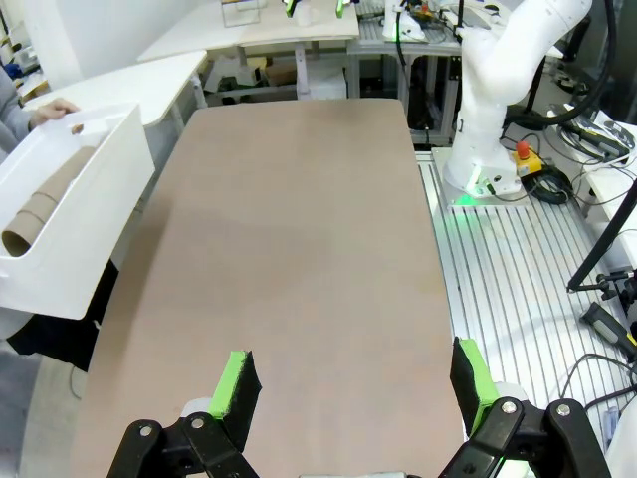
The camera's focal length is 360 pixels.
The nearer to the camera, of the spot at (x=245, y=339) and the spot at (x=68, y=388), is the spot at (x=245, y=339).
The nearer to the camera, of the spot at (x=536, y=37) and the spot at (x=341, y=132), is the spot at (x=536, y=37).
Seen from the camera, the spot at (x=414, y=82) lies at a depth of 216 centimeters.
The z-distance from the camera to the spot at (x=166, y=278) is 62 centimeters.
